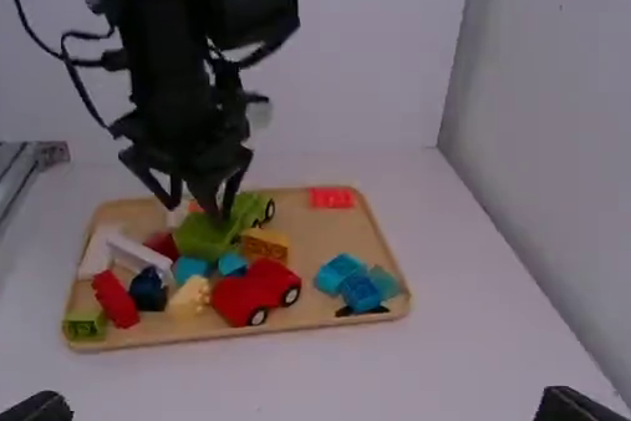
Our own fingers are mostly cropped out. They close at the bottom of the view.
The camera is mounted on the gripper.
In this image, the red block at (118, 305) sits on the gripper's left.
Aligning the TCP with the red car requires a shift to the left.
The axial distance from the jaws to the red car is thirty-six centimetres.
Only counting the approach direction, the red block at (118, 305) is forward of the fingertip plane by thirty-five centimetres.
